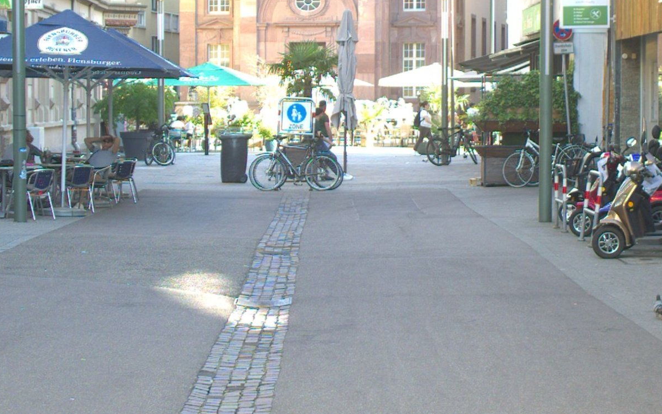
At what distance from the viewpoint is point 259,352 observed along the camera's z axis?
13.2 m

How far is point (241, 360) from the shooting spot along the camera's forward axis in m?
12.7

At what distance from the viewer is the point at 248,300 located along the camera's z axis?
56.0 feet

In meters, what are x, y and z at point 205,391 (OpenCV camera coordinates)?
(-0.74, 1.07, 11.11)

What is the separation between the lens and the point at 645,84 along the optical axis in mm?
31179

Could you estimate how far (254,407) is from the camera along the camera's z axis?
34.7 feet

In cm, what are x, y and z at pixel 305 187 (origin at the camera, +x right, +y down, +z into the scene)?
(-52, -40, 3817)

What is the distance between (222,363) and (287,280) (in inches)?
251

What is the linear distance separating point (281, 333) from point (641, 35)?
17069 millimetres

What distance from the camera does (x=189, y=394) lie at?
10.8 metres

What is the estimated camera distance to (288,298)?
17.2m

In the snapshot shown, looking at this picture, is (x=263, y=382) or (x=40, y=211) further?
(x=40, y=211)

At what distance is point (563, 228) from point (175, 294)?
929cm

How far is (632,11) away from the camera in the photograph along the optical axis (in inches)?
1232

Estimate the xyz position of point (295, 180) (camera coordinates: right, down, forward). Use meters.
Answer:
(-0.69, -0.51, 36.95)

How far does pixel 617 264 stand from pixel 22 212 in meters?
10.7

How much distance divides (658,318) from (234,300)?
3887mm

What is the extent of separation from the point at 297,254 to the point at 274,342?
7487 mm

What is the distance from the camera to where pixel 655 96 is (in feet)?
102
